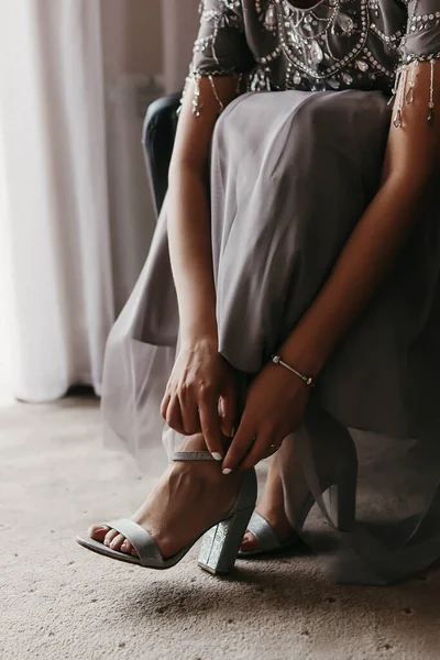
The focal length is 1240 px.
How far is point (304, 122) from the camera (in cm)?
140.3
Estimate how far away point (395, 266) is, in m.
1.417
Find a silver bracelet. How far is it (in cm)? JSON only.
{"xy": [294, 371], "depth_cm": 138.2}
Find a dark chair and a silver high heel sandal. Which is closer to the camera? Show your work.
Dark chair: pixel (160, 143), depth ~ 182.7 cm
Silver high heel sandal: pixel (212, 539), depth ~ 148.2 cm
Depths: 148.2 < 182.7
Closer to the camera: silver high heel sandal
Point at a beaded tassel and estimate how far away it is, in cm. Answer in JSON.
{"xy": [431, 94], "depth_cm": 140.7}
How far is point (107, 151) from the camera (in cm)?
216.2
